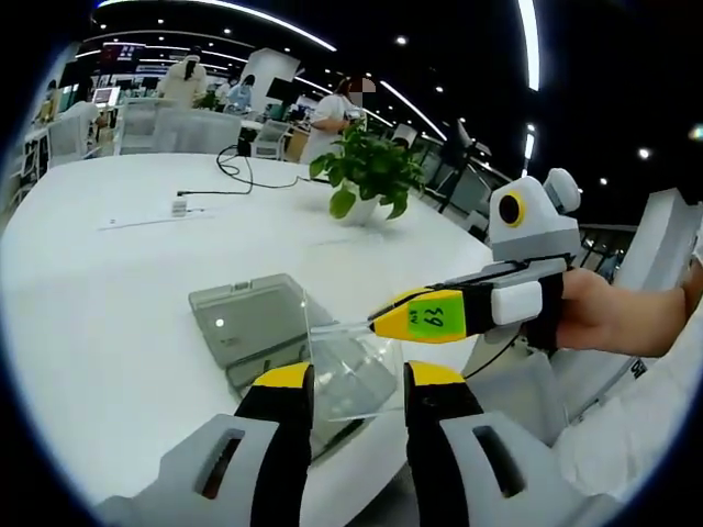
**Checking: how far is the spot at pixel column 205, row 391 from my camera right now, in centimeters? Roughly is fine. Digits only.**
18

**Tell me the distance from the viewpoint to the open plastic box located at column 247, row 318. (Unit: centimeters) Roughly is fine. Digits only.**
26

**I'd like the distance from the camera to the spot at pixel column 266, row 88. (Unit: centimeters) Roughly is fine. Digits only.**
376

**farther from camera: the spot at pixel column 515, row 366 or the spot at pixel column 432, row 126?**
spot at pixel column 432, row 126

**Check which of the spot at pixel column 270, row 271 and the spot at pixel column 540, row 236 is farther from the camera.**
spot at pixel column 270, row 271

**Depth reading at the spot at pixel column 302, row 123, in centimeters? Roughly is fine. Digits only.**
410

